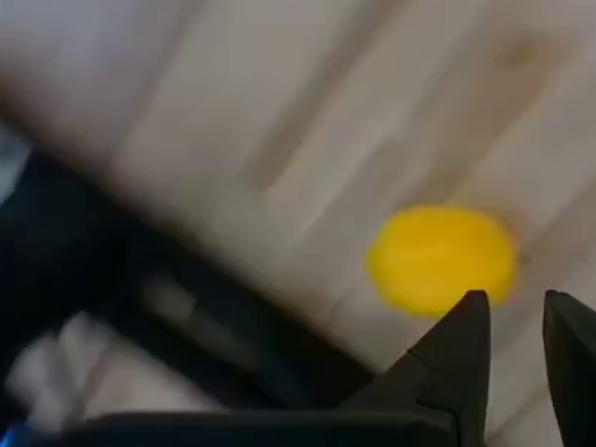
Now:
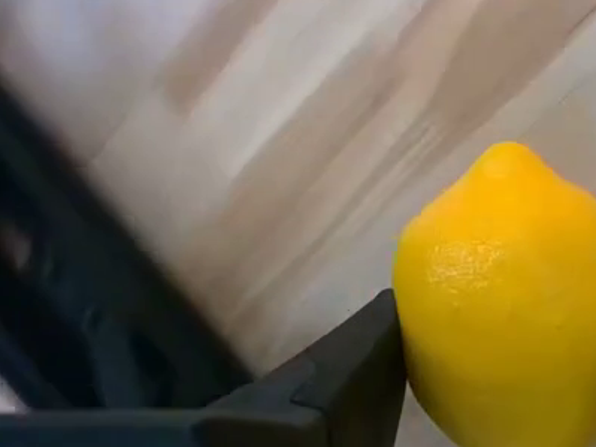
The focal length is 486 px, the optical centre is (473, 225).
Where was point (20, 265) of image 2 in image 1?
[177, 311]
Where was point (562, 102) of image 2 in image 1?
[510, 158]
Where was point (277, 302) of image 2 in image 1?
[351, 299]
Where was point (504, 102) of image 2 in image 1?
[476, 162]
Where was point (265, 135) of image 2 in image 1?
[325, 201]
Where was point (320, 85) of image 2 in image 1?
[357, 167]
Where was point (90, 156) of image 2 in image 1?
[200, 231]
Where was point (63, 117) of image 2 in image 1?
[174, 208]
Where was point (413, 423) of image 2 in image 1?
hidden
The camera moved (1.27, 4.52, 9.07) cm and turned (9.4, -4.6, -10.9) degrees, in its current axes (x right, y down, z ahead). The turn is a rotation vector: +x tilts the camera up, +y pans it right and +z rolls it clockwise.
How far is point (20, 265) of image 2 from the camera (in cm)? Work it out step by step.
Same point in image 1: (177, 311)
Lens distortion: too large to triangulate
Depth ≈ 16.8 cm
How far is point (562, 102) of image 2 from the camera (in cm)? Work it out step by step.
Same point in image 1: (510, 158)
Lens distortion: small
Corrected for the turn = (510, 158) rotated by (-9.4, 4.6, 10.9) degrees = (553, 249)
Parallax in y = 249 - 102 = 147 px
Pixels from centre = 249 - 225 = 24 px
Depth = (focal length · move down - pixels from centre · move ahead) / parallax = (486 · 4.52 - 24 · 9.07) / 147 = (2196.72 - 217.68) / 147 = 1979.04 / 147 = 13.5 cm
